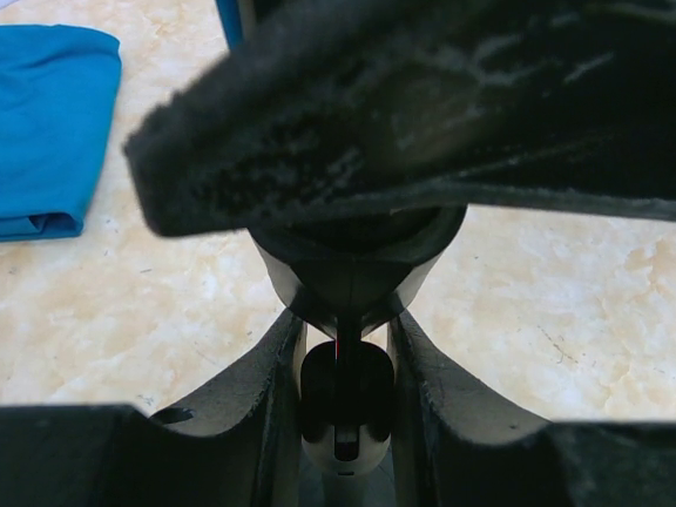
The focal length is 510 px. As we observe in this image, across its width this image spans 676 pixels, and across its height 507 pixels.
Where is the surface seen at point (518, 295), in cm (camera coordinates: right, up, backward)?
(12.1, -2.8, -33.9)

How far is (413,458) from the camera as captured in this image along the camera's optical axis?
9.0cm

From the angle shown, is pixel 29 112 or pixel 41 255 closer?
pixel 41 255

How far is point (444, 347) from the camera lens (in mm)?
309

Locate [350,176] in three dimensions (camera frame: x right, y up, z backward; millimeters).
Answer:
(1, 7, -47)

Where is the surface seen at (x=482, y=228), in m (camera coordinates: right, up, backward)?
(0.109, 0.019, -0.378)

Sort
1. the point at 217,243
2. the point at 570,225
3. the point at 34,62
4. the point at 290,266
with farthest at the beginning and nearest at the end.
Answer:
1. the point at 34,62
2. the point at 570,225
3. the point at 217,243
4. the point at 290,266

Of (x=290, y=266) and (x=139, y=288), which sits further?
(x=139, y=288)

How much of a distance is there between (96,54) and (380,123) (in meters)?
0.51

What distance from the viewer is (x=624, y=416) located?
28.6 centimetres

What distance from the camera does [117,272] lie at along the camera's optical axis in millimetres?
331

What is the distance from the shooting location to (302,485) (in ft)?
0.81

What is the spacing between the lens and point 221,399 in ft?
0.28

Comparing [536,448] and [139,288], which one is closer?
[536,448]

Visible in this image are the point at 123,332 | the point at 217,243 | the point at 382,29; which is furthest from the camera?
the point at 217,243

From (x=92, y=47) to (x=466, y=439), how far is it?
51.3cm

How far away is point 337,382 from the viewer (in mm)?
111

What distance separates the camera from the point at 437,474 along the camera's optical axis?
6.8cm

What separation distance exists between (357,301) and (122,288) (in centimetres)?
26.5

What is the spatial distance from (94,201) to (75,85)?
129mm

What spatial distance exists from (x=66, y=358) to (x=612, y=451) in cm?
31.4

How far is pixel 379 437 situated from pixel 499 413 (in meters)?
0.05

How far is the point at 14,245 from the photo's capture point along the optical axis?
341mm
